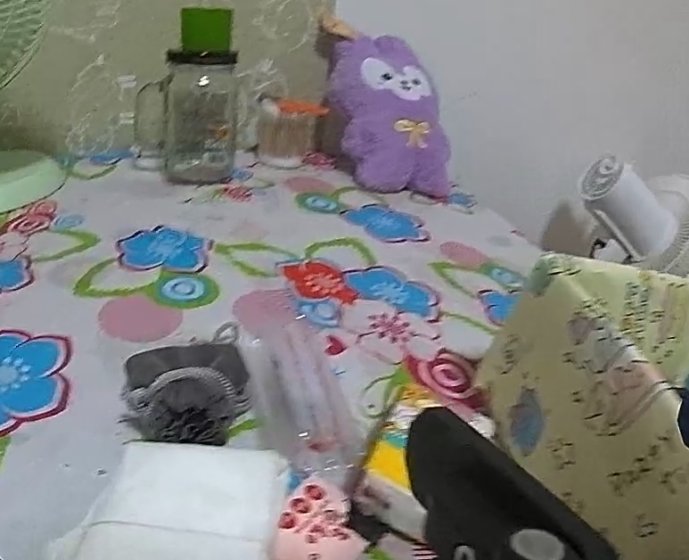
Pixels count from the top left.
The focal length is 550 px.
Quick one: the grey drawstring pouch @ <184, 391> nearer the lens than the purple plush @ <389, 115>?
yes

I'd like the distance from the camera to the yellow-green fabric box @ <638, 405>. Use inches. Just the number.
7.5

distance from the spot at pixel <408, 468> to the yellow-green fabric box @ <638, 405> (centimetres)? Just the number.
13.5

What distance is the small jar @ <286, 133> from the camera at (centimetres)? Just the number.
61.9

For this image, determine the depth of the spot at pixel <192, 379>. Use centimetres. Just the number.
22.3

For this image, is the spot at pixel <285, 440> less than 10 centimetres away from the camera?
no

